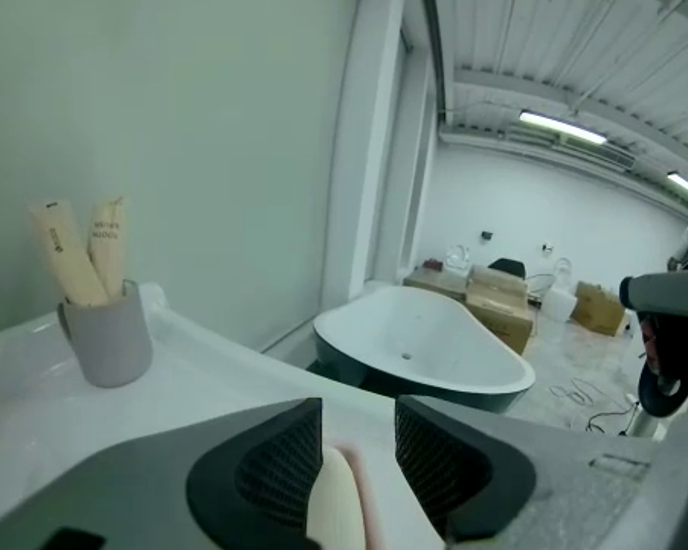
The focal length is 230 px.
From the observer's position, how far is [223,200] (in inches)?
22.27

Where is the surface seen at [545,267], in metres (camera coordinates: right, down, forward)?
(3.518, -0.149, 3.189)

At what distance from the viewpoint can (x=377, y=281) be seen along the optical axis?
80.77 inches

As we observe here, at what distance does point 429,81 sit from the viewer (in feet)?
6.705

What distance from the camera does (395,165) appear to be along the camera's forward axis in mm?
1840

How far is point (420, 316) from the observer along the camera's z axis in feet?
4.989

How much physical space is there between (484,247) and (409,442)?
425.5 cm

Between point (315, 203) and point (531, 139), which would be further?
point (531, 139)

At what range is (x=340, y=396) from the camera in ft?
0.736

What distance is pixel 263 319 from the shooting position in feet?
2.627

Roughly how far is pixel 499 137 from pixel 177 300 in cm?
442.0

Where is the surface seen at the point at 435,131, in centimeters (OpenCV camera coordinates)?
(130.5, -212.3, 290.4)

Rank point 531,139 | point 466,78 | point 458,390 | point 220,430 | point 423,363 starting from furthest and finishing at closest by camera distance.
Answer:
point 531,139, point 466,78, point 423,363, point 458,390, point 220,430

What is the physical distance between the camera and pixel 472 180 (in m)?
3.429

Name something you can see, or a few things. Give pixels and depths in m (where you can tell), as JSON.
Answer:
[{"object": "white counter", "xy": [188, 378], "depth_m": 0.220}, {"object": "pale soap", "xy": [333, 523]}]

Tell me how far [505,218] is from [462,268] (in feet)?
3.919

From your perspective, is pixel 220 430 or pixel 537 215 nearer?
pixel 220 430

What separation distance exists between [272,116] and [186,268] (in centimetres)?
51.6
